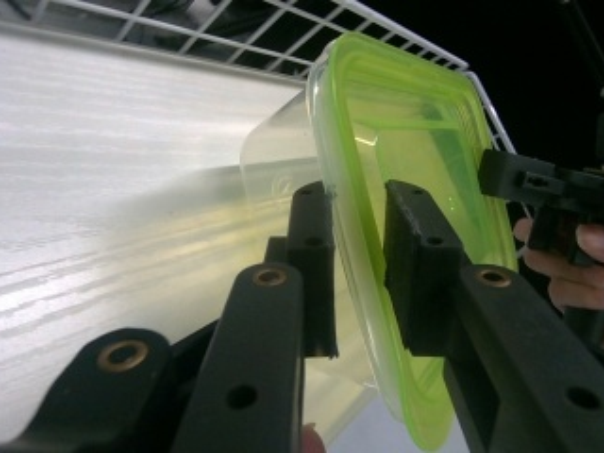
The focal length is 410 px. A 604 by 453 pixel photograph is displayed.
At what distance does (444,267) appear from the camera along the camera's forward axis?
0.081 meters

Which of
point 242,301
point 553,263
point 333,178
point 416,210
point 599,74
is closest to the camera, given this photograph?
point 242,301

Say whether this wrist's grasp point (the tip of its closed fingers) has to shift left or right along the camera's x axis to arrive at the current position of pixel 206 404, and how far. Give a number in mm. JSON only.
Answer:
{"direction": "left", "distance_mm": 24}

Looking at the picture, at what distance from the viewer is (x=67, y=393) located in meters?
0.055

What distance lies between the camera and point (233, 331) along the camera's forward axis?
64 mm

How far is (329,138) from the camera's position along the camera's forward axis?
0.384 ft

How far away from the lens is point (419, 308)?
0.277 feet

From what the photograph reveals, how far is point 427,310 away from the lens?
8.4cm

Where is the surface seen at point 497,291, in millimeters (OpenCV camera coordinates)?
(34, 12, 70)

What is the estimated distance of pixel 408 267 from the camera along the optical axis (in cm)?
8.5

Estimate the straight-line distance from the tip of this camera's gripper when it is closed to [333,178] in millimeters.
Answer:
13

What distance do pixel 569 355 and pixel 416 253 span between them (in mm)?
34

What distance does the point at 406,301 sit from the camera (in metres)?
0.086

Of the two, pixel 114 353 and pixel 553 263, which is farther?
pixel 553 263

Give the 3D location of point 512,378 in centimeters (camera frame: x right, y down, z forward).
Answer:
(2.8, 2.0, 5.2)

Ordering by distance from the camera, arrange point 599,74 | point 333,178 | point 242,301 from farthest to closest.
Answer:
point 599,74
point 333,178
point 242,301

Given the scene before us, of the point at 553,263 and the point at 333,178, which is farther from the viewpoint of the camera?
the point at 553,263

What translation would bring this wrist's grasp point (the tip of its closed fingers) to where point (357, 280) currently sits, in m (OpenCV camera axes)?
(0.004, 0.020, 0.008)

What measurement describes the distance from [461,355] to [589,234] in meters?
0.175

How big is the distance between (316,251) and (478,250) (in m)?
0.158

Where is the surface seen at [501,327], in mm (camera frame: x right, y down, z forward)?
(30, 15, 59)

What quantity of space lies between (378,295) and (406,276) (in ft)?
0.090

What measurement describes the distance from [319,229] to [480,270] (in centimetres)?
3.4

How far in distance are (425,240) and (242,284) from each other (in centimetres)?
3.7

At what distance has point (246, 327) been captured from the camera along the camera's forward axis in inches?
2.53

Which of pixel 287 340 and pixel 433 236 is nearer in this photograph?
pixel 287 340

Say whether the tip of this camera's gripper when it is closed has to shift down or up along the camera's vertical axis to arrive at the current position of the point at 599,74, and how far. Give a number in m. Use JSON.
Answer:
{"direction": "up", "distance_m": 0.373}
